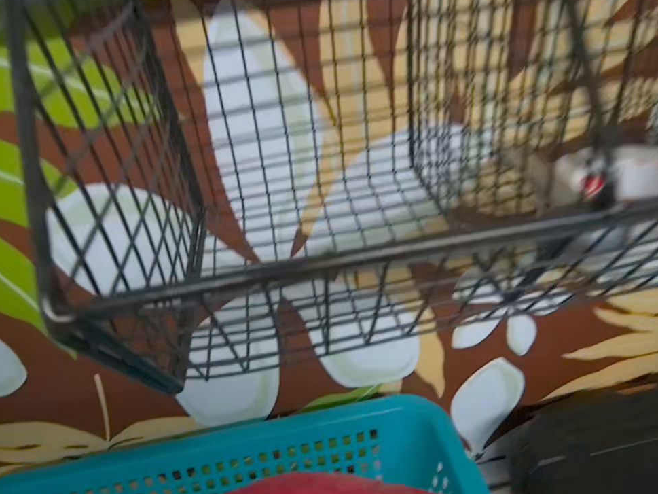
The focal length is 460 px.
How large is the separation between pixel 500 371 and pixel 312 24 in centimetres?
28.3

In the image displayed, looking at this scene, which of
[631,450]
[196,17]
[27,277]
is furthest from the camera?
[631,450]

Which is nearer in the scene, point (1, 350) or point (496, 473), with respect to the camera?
point (1, 350)

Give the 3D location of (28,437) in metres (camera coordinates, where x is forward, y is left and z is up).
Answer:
(0.322, 0.217, -0.130)

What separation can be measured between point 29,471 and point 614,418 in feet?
1.438

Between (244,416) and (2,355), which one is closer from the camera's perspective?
(2,355)

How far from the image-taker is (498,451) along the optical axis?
0.408m

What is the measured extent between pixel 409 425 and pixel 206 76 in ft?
0.824

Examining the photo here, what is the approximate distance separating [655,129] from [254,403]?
317 millimetres

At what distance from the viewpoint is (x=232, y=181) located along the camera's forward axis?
0.256m

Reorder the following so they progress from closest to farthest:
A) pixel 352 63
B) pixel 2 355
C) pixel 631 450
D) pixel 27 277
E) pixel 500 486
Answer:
pixel 352 63 → pixel 27 277 → pixel 2 355 → pixel 631 450 → pixel 500 486

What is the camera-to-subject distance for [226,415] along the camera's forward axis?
34.2 centimetres

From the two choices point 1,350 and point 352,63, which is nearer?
point 352,63

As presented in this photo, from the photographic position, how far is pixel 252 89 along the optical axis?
0.234m

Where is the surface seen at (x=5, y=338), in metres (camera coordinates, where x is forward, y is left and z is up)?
(0.283, 0.200, -0.055)

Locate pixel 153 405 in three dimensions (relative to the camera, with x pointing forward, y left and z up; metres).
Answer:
(0.326, 0.128, -0.109)

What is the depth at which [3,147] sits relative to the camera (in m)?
0.234

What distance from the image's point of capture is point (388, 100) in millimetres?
249

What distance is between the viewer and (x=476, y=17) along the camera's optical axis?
233 millimetres

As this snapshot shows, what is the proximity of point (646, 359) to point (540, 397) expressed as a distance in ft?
0.320

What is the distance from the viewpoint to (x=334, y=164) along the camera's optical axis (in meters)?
0.261

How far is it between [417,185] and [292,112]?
0.276ft

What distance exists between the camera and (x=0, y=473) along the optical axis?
1.091 feet
